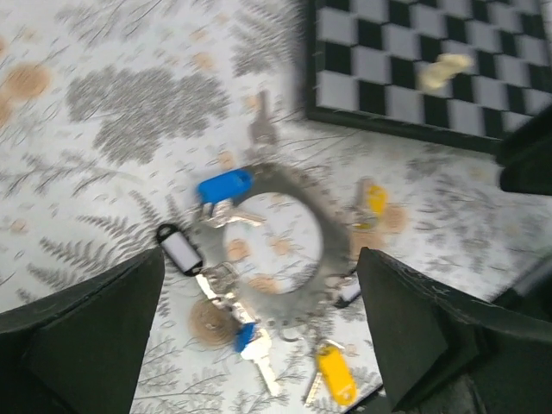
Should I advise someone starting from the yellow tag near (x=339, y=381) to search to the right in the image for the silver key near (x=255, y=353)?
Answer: no
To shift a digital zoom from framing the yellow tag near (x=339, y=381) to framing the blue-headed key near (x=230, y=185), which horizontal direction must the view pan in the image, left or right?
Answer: left
